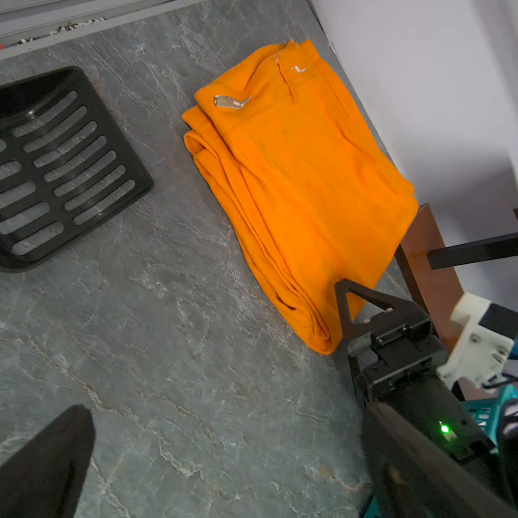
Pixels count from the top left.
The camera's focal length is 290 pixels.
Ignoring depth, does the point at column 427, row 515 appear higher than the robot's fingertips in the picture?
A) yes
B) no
B
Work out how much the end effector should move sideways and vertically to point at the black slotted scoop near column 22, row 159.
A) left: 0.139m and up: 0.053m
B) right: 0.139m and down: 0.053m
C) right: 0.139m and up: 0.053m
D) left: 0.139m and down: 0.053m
A
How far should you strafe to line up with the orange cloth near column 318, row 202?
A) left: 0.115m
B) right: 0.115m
B
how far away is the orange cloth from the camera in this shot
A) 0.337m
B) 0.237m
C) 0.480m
A
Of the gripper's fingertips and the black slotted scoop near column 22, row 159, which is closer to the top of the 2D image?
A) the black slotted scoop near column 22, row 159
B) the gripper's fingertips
A
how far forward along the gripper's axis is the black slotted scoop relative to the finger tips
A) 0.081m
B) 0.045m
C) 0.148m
C
